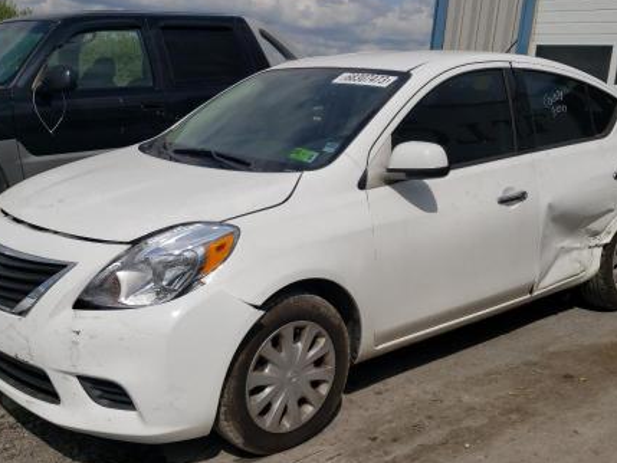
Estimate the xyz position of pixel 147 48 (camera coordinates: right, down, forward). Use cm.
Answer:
(-127, -145, 585)

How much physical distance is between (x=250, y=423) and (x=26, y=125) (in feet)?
11.1

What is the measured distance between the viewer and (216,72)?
6115 mm

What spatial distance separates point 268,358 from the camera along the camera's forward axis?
2899 millimetres

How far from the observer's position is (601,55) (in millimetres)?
9420

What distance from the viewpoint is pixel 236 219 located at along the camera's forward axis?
9.41 feet

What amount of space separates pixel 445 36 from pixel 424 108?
8.48m

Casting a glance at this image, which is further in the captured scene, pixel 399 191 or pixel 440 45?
pixel 440 45

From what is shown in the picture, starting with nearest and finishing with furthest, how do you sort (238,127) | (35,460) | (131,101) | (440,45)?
(35,460)
(238,127)
(131,101)
(440,45)

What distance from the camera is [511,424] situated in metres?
3.34

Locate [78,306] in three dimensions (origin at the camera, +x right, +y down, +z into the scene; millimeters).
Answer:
(-843, 277, 2673)

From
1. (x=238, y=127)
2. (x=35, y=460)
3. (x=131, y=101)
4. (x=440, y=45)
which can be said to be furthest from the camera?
(x=440, y=45)

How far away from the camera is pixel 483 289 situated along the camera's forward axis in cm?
374

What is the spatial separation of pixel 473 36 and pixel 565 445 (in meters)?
8.80

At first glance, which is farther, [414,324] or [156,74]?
[156,74]

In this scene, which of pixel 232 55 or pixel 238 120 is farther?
pixel 232 55

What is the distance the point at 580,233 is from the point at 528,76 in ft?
3.20

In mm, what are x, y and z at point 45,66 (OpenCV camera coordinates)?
(-1926, -1203, 5418)

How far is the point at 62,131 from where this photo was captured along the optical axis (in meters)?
5.45

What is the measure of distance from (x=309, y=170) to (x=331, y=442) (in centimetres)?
120

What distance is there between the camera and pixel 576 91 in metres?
4.39

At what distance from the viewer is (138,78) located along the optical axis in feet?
19.1

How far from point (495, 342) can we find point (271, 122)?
6.26 ft
